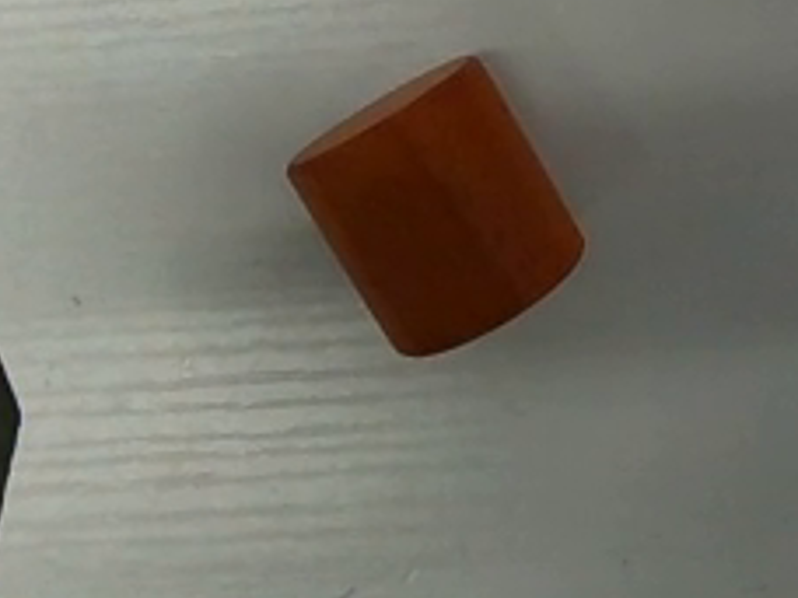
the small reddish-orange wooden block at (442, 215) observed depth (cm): 16.9
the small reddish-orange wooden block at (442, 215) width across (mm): 28
